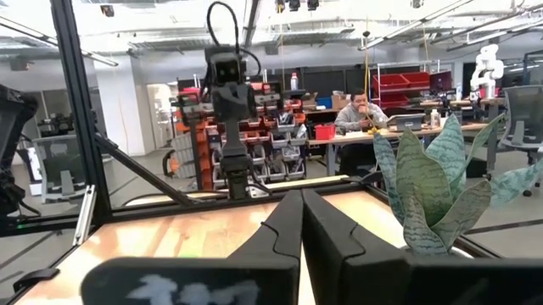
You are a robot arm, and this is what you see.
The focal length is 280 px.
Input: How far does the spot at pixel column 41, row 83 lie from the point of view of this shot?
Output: ~460.4 centimeters
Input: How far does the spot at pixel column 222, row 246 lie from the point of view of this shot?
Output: ~55.8 centimeters
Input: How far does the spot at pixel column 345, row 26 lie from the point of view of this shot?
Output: ~519.4 centimeters
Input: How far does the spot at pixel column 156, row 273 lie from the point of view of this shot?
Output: ~3.4 centimeters
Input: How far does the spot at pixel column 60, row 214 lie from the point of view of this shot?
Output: ~75.8 centimeters
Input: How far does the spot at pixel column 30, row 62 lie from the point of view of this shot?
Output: ~458.0 centimeters
